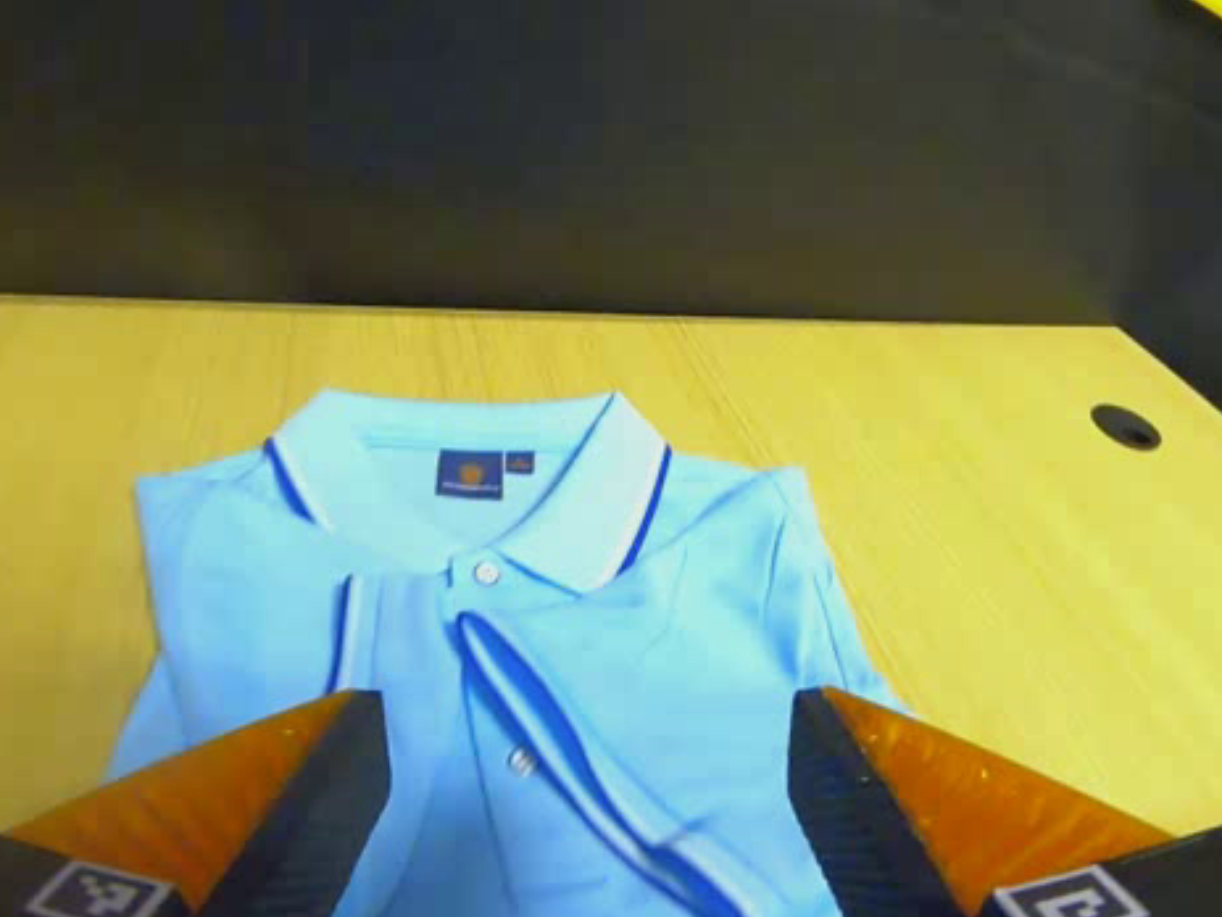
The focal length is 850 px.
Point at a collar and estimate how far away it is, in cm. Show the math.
Location: (572, 541)
Opposite edges: (279, 488), (656, 495)
Apparent size = sqrt((656 - 279)^2 + (495 - 488)^2) = 377 px
Actual size ≈ 15.0 cm
Distance = focal length * actual size / apparent size = 850 * 15.0 / 377 = 33.8 cm
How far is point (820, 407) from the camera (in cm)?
42.0
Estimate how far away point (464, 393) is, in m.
0.381
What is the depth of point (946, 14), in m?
0.360
